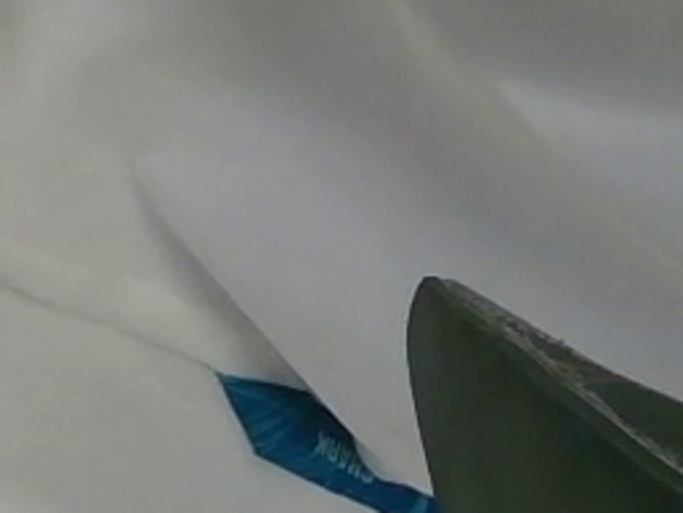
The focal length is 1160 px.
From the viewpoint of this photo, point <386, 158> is 28 centimeters away.
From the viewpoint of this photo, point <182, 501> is 38 centimeters away.
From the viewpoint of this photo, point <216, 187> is 33 centimeters away.
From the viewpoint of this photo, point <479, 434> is 12 centimeters away.
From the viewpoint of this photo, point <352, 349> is 33 centimeters away.
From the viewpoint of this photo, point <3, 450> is 35 centimeters away.
